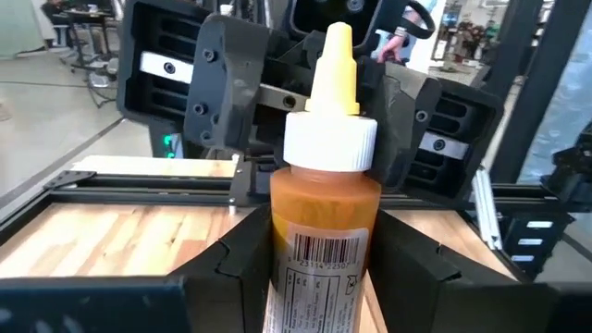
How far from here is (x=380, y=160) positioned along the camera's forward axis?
0.301 feet

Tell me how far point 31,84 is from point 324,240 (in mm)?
5504

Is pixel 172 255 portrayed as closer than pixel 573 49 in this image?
Yes

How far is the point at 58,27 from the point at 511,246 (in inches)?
246.91

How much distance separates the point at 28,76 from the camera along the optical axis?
13.606ft

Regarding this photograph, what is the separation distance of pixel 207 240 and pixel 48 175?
7.757 feet

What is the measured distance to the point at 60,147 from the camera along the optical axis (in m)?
2.520

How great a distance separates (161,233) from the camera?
18.09 inches

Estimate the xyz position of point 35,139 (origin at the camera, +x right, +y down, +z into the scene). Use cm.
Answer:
(-232.4, -26.1, 262.5)

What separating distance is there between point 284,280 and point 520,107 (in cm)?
240.6

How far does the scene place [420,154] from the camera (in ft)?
0.551

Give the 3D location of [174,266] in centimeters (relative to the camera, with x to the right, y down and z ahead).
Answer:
(-16.7, 13.2, 40.2)

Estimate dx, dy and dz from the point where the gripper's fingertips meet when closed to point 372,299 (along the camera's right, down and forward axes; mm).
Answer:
(84, 146, 268)

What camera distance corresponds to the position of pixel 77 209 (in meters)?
0.497

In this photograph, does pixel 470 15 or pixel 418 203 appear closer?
pixel 418 203

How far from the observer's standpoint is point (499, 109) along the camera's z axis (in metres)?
0.147

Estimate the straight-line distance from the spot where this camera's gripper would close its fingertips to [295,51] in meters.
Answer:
0.093

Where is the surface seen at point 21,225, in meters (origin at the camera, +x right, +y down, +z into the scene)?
(-0.417, 0.085, 0.447)

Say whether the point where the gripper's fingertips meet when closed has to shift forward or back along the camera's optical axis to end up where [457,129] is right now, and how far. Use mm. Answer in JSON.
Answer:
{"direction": "forward", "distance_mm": 51}

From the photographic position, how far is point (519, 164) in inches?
81.34

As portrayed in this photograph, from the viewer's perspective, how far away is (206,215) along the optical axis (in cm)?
50.7

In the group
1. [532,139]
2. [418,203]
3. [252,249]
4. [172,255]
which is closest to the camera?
[252,249]

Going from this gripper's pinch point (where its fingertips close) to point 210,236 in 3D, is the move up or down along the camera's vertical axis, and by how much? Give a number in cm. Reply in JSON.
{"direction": "down", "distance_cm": 8.5}

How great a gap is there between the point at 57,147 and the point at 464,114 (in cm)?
318.1

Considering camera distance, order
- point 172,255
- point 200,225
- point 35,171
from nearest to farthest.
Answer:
point 172,255
point 200,225
point 35,171

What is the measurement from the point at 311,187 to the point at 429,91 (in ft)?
0.279

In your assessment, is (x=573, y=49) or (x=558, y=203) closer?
(x=558, y=203)
